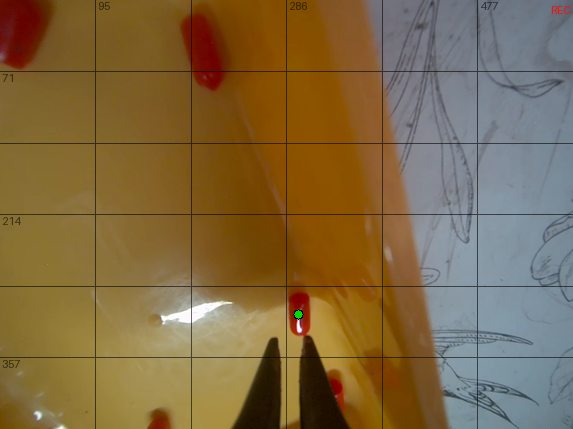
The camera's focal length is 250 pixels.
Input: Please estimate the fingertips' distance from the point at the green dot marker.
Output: 1.7 centimetres
